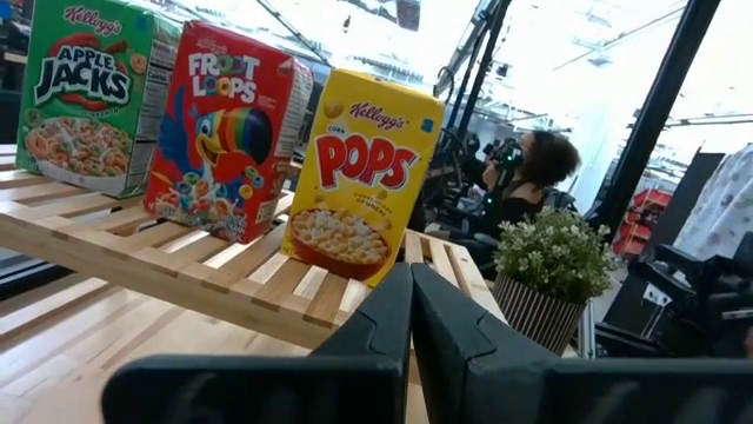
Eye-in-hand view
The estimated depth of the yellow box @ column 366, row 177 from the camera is 22.8 centimetres.
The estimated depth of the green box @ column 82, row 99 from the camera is 22.9 centimetres.
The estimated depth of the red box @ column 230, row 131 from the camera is 22.3 centimetres.
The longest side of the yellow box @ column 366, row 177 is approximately 11.9 centimetres.
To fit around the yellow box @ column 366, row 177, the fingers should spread 7.0 centimetres.
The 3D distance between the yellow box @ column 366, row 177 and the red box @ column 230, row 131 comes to 8.5 centimetres.
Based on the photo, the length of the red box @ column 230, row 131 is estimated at 11.8 centimetres.
